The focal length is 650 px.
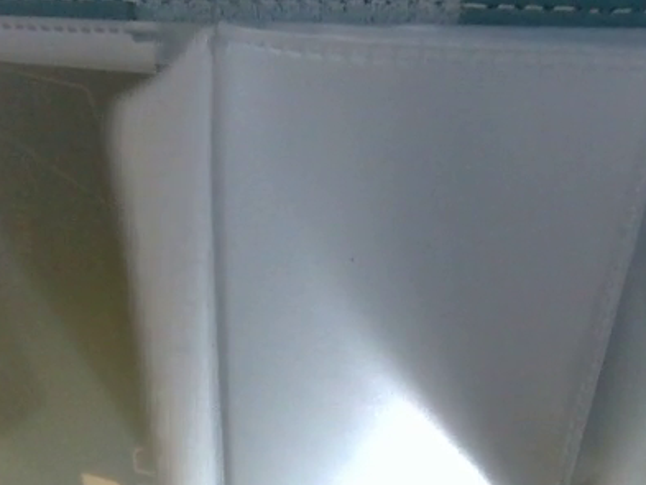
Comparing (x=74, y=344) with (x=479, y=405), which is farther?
(x=74, y=344)

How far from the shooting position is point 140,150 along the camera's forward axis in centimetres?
9.2

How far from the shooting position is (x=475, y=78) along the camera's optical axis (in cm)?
7.4

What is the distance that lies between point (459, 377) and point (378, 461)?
0.73 inches

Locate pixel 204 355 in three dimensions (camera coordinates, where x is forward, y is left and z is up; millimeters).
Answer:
(94, 17, -17)

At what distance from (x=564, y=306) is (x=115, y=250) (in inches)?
2.58

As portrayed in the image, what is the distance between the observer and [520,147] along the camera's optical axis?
0.074 metres

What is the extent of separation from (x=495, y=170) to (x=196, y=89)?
0.038 metres

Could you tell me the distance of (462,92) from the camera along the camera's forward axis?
75mm

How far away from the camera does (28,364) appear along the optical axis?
4.64 inches

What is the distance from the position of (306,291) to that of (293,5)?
0.118ft

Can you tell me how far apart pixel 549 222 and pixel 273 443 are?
2.01 inches

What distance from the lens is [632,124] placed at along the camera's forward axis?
0.070m

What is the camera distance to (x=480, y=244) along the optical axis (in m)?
0.078

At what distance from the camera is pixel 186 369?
0.097m

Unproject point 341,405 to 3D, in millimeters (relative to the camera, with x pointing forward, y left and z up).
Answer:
(90, -3, -23)

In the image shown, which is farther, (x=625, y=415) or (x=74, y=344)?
(x=74, y=344)

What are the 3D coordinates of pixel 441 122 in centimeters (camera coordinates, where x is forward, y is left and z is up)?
(7.6, -1.4, 1.4)

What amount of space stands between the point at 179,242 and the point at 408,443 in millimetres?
43

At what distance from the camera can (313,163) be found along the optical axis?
0.081 metres

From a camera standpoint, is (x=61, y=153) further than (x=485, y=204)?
Yes
